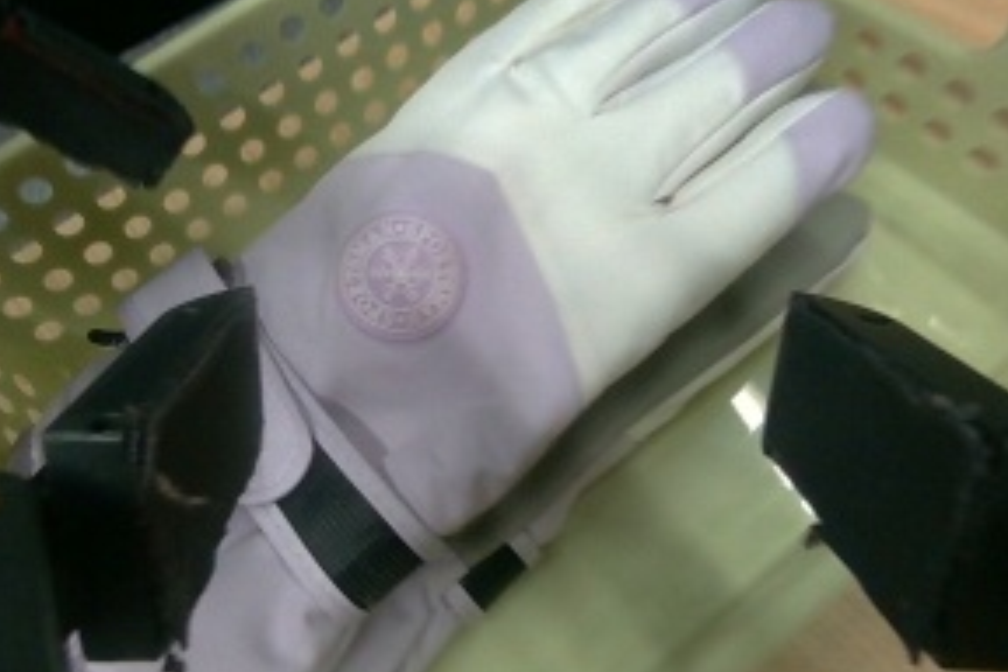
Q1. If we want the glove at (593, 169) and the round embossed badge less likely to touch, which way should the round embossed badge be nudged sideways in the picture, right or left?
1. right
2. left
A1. 2

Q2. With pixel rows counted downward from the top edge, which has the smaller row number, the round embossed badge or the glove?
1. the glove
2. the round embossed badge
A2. 1

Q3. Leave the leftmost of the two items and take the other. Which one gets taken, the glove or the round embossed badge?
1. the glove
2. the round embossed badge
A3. 1

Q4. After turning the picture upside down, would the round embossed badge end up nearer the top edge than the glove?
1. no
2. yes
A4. 2

